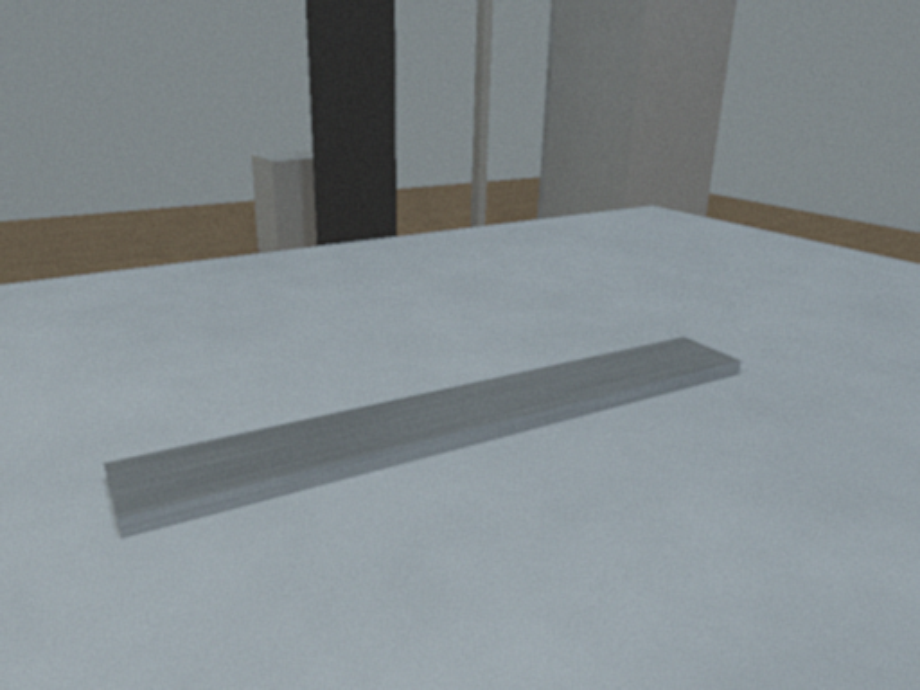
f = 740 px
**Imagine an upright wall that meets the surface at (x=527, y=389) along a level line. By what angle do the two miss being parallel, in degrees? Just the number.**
90

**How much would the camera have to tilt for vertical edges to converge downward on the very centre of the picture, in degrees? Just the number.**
69

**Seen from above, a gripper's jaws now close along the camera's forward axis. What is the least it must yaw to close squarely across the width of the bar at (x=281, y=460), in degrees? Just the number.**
30

